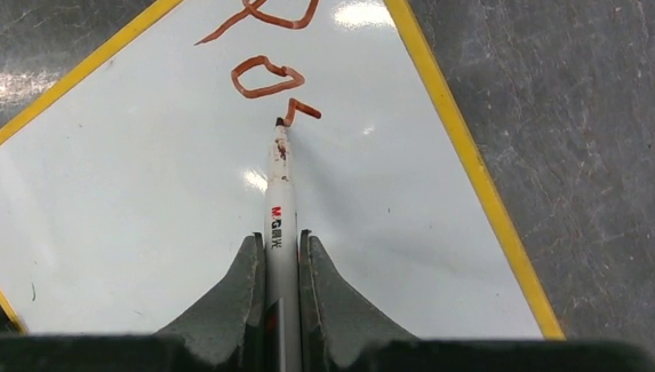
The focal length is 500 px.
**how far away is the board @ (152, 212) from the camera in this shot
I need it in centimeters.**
The distance from the camera to the board @ (152, 212) is 21.8 cm.

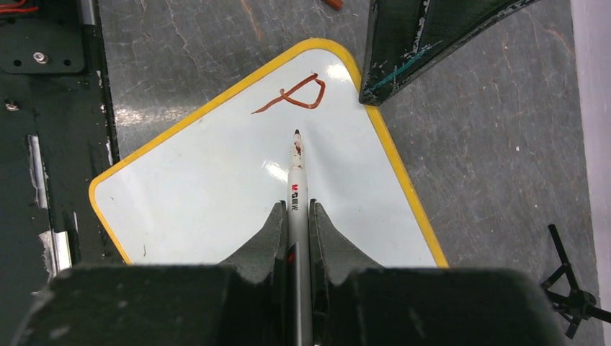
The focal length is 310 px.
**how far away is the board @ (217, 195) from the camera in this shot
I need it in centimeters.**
The distance from the camera to the board @ (217, 195) is 23.8 cm.

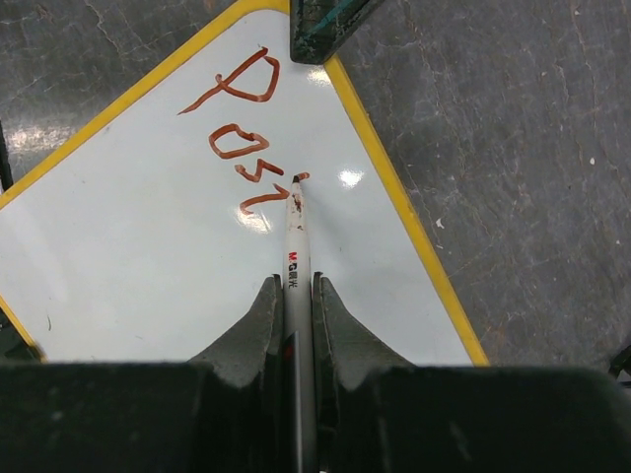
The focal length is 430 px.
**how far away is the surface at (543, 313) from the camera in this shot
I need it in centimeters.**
The distance from the camera to the surface at (543, 313) is 45.7 cm.

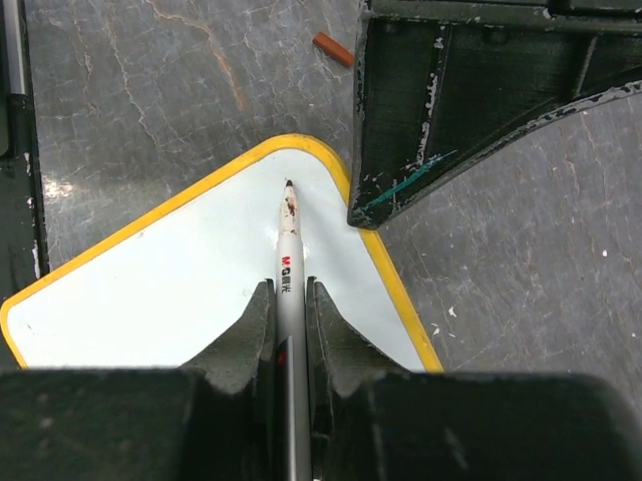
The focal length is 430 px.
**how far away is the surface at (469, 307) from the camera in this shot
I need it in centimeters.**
The distance from the camera to the surface at (469, 307) is 43.7 cm.

